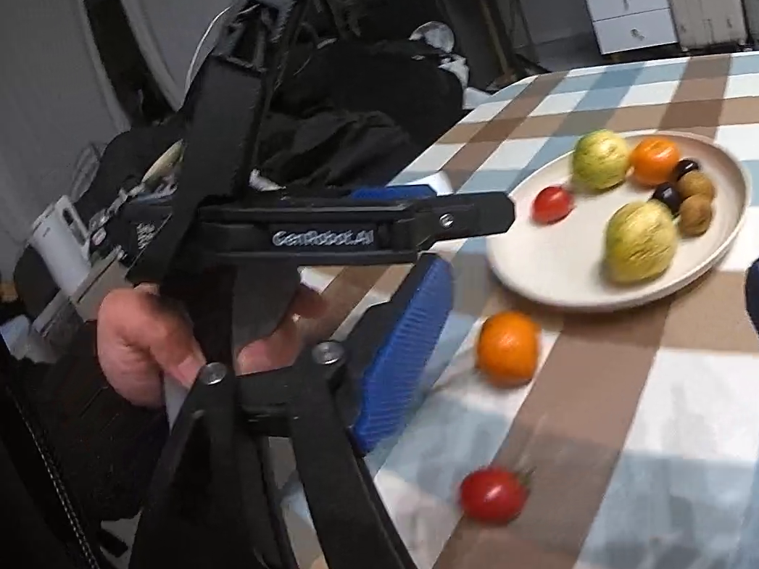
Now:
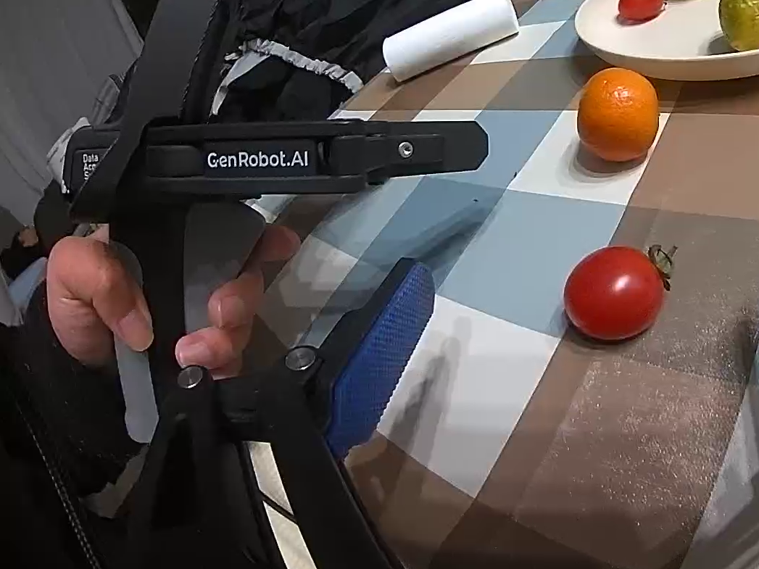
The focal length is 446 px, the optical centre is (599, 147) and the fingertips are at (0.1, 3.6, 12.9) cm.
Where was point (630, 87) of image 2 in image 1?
[513, 334]
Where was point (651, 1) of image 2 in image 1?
[560, 205]
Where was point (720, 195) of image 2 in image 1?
[582, 420]
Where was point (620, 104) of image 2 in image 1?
[504, 349]
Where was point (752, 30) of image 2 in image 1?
[625, 269]
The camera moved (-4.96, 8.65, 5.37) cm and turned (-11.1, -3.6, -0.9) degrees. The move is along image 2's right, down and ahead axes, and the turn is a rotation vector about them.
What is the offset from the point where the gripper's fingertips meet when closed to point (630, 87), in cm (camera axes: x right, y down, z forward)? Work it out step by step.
In image 1: (513, 334)
Lens distortion: too large to triangulate
Depth by eye ≈ 20.1 cm
Right of the camera = (x - centre x) · depth / focal length = (630 - 599) · 20.1 / 446 = 1.4 cm
Down from the camera = (y - centre y) · depth / focal length = (87 - 147) · 20.1 / 446 = -2.7 cm
Offset = (right, down, depth) - fingertips = (1.4, -2.7, 20.1) - (0.1, 3.6, 12.9) = (1.3, -6.3, 7.2) cm
Between the fingers? no
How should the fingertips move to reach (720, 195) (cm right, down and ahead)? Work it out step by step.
In image 1: (582, 420)
Lens distortion: too large to triangulate
Depth by eye ≈ 18.6 cm
Right of the camera ≈ 5.2 cm
Down from the camera ≈ 2.0 cm
Offset = (right, down, depth) - fingertips = (5.2, 2.0, 18.6) - (0.1, 3.6, 12.9) = (5.1, -1.6, 5.7) cm
Between the fingers? no
